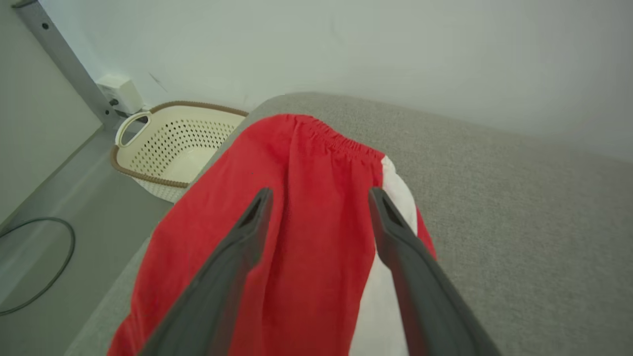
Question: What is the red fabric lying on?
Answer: It is lying on a grey surface.

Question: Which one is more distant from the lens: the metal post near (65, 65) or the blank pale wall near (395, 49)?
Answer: Between the metal post near (65, 65) and the blank pale wall near (395, 49), the greater distance from the camera belongs to the metal post.

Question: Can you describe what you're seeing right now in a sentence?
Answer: My two dark gripper fingers are over a red and white garment on a grey surface, with a pale wall and a cream basket behind.

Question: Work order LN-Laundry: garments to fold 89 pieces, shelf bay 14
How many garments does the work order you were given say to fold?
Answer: 89 pieces

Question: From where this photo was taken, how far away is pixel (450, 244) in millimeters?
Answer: Pixel (450, 244) sits 156mm from the camera.

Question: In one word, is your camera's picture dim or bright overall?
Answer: Dim

